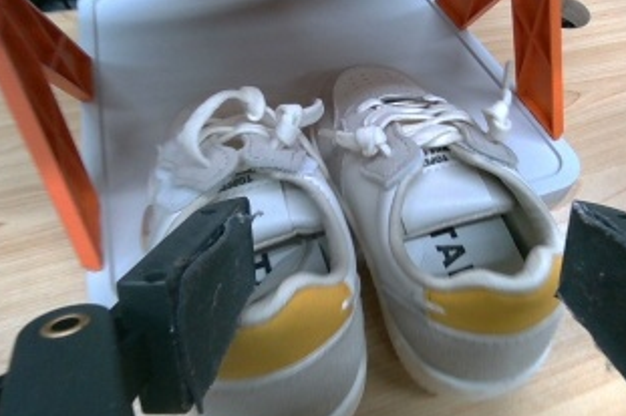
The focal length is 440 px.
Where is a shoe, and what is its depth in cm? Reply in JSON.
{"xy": [459, 240], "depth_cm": 14.8}
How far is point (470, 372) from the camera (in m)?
0.135
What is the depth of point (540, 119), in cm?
24.5
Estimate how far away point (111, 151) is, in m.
0.221
